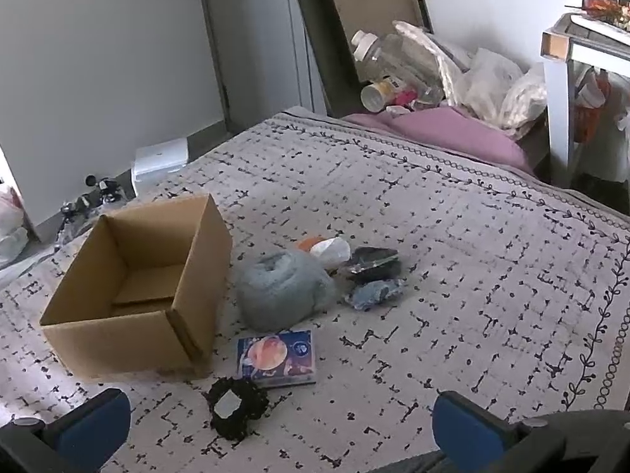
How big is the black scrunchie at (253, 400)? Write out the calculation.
Physical size ≈ 5.7 cm
Edge pixels: (215, 430), (252, 380)
Apparent size = √((252 − 215)² + (430 − 380)²) = 62 px
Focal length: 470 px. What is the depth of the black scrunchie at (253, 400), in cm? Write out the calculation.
Distance = focal length × physical size / apparent size = 470 × 5.7 / 62 = 43.2 cm
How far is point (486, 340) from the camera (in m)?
0.438
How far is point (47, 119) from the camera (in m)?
1.408
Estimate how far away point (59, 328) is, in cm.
42.0
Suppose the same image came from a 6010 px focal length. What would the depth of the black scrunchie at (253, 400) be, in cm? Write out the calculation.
Distance = focal length × physical size / apparent size = 6010 × 5.7 / 62 = 552.5 cm
